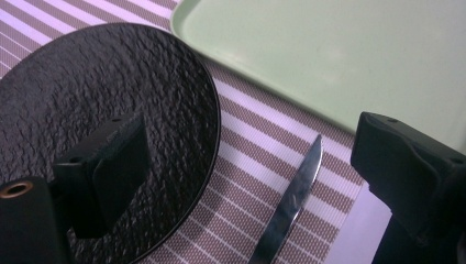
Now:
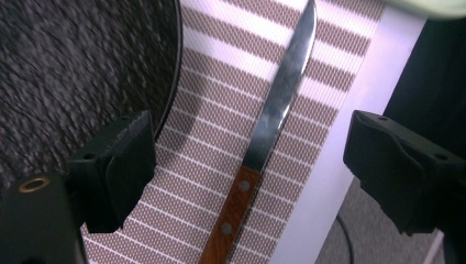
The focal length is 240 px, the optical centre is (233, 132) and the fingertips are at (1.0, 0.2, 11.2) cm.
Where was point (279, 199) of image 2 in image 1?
out of view
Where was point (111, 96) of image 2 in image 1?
[152, 182]
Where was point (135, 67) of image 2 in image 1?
[177, 164]
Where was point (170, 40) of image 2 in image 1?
[209, 150]
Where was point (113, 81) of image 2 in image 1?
[157, 172]
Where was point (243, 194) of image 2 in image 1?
out of view
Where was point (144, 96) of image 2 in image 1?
[178, 188]
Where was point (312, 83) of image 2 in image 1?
[317, 201]
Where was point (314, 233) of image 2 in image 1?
out of view
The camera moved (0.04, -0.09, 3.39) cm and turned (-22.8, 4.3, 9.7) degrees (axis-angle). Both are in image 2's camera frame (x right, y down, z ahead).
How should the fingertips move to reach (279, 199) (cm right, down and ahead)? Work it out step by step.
In image 1: out of view, so can't triangulate
Depth by eye ~ 14.5 cm
Right of the camera = (x - centre x) * depth / focal length = (279 - 233) * 14.5 / 240 = 2.8 cm
Down from the camera = (y - centre y) * depth / focal length = (199 - 132) * 14.5 / 240 = 4.0 cm
Offset = (right, down, depth) - fingertips = (2.8, 4.0, 14.5) - (1.0, 0.2, 11.2) = (1.8, 3.8, 3.3) cm
Between the fingers? no
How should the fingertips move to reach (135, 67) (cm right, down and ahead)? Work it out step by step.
In image 1: (177, 164)
Lens distortion: small, but the point shifts too little to triangulate reliably
Depth by eye ~ 13.4 cm
Right of the camera = (x - centre x) * depth / focal length = (135 - 233) * 13.4 / 240 = -5.5 cm
Down from the camera = (y - centre y) * depth / focal length = (67 - 132) * 13.4 / 240 = -3.6 cm
Offset = (right, down, depth) - fingertips = (-5.5, -3.6, 13.4) - (1.0, 0.2, 11.2) = (-6.5, -3.8, 2.2) cm
Between the fingers? no
